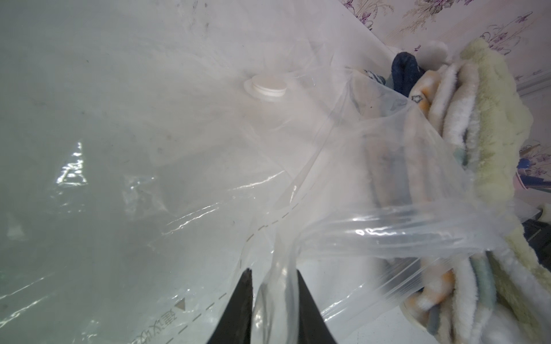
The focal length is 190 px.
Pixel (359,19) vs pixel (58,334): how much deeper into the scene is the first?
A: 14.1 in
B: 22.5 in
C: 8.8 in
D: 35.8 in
A
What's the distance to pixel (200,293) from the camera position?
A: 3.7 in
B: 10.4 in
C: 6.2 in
C
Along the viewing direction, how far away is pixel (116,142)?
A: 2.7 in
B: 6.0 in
B
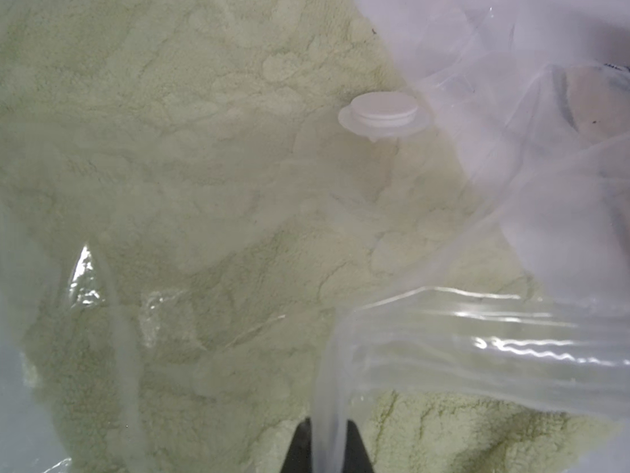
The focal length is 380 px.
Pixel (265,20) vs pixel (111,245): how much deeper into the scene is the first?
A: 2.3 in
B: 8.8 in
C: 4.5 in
A
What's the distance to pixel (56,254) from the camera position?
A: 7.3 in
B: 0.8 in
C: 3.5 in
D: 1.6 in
A
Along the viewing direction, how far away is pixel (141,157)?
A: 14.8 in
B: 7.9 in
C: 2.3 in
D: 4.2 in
B
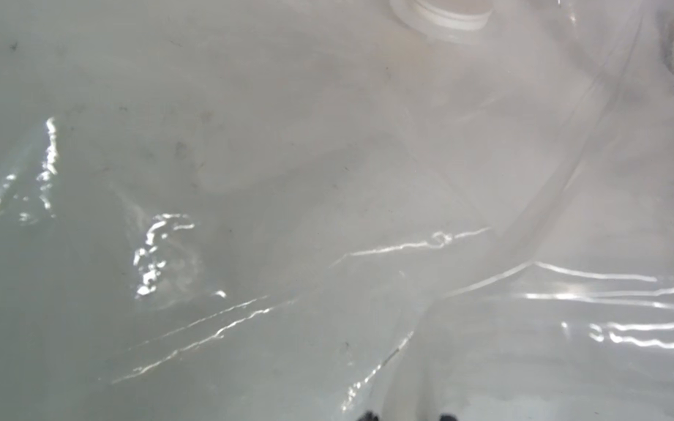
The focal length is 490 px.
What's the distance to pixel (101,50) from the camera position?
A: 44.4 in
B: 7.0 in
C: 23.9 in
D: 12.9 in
B
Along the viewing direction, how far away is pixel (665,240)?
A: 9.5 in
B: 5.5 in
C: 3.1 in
A
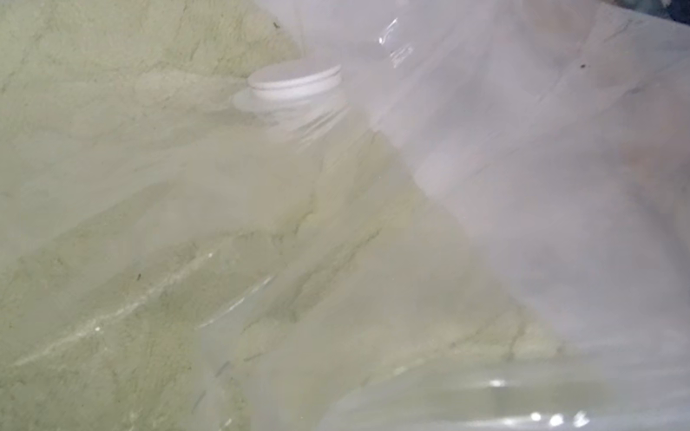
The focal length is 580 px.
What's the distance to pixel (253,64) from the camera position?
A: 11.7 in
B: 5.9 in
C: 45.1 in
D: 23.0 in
A
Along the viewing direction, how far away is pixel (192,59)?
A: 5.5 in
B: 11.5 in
B
